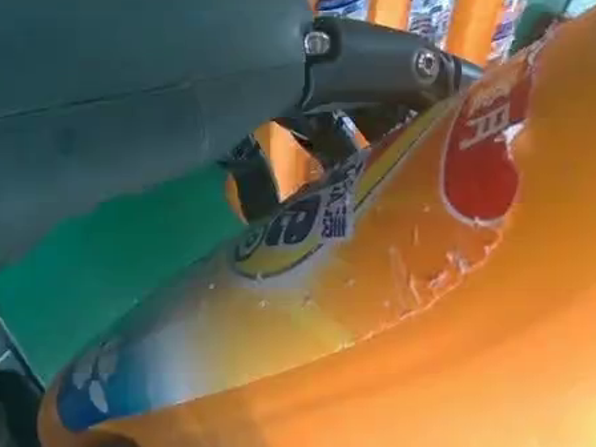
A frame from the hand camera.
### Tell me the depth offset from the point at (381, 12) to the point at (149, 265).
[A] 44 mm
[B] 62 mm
B

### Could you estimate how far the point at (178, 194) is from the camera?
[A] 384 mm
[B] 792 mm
A

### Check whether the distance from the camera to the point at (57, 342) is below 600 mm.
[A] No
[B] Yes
B

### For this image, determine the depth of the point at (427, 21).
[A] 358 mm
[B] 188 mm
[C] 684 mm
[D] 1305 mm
A

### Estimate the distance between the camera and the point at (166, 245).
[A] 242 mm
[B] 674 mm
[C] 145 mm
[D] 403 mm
D

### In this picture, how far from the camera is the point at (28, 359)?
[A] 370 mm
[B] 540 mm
A

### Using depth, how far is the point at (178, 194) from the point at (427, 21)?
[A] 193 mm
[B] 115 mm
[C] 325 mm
A

